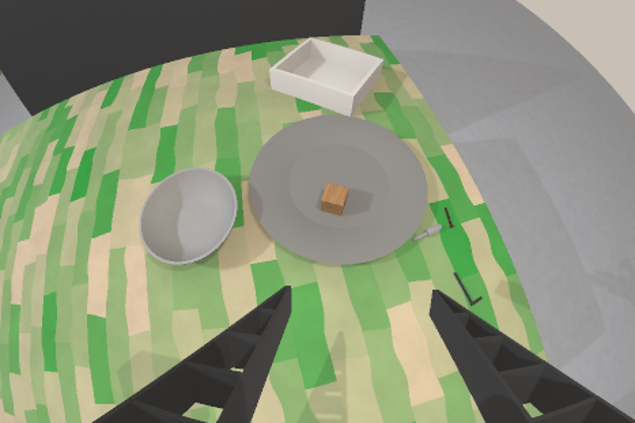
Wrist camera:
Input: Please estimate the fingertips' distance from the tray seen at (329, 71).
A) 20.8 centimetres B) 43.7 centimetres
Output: B
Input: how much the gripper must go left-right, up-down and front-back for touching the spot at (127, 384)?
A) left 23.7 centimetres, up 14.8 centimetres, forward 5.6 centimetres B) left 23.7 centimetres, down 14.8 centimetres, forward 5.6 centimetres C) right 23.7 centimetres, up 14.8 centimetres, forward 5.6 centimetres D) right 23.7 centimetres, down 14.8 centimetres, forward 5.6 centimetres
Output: B
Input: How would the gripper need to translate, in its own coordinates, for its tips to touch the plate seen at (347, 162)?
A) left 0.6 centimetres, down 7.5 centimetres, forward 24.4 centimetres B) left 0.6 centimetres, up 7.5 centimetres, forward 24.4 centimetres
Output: B
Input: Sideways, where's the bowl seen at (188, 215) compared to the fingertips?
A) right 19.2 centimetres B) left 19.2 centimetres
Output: B
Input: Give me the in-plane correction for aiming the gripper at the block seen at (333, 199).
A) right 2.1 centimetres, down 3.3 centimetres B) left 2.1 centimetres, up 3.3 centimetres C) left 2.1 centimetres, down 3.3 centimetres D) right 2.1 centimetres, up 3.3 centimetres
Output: B
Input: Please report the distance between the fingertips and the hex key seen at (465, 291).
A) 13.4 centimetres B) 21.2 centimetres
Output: B
